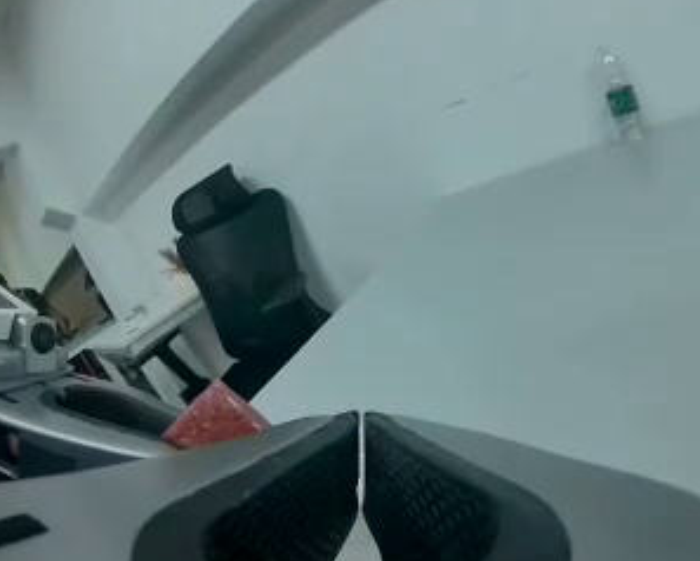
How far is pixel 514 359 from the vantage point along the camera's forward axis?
0.916 feet

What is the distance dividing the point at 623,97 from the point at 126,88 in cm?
173.9

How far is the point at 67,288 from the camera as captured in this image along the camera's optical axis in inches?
119.23

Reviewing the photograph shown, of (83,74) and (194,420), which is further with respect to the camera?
(83,74)

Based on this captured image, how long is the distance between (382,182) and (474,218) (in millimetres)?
458

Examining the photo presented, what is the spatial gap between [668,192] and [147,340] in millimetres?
1609

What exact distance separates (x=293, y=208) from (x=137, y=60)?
2.888 ft

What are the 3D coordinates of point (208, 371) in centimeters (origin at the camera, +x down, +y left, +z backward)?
(59.7, 91.6, -222.6)

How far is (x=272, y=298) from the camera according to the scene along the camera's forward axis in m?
0.964

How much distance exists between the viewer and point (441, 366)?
0.323 m

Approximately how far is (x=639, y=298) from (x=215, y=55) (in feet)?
4.199

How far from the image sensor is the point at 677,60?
53.4 cm

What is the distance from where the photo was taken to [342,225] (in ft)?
4.062

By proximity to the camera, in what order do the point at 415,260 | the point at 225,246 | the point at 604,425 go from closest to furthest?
1. the point at 604,425
2. the point at 415,260
3. the point at 225,246

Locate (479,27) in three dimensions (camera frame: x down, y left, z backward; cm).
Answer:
(-62.4, -32.0, -72.1)

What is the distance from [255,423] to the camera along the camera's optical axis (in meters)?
0.153

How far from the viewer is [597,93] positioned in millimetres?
670

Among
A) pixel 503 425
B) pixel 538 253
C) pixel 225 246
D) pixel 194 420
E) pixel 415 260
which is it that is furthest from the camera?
pixel 225 246

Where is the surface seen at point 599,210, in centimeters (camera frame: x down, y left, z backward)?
(-9.3, -35.5, -43.3)

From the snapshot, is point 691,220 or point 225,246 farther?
point 225,246

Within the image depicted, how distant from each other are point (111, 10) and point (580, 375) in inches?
73.31

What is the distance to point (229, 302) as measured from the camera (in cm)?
140.1

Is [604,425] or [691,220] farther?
[691,220]
